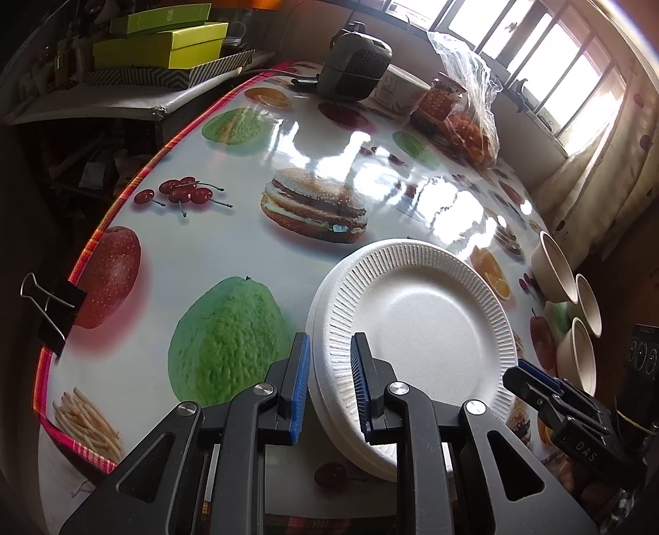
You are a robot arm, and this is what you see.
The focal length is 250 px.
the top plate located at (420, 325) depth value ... 164 mm
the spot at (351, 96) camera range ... 352 mm
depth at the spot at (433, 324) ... 167 mm
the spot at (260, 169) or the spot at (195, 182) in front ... the spot at (195, 182)
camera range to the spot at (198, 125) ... 221 mm
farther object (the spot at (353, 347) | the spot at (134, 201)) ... the spot at (134, 201)
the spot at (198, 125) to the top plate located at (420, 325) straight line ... 298 mm
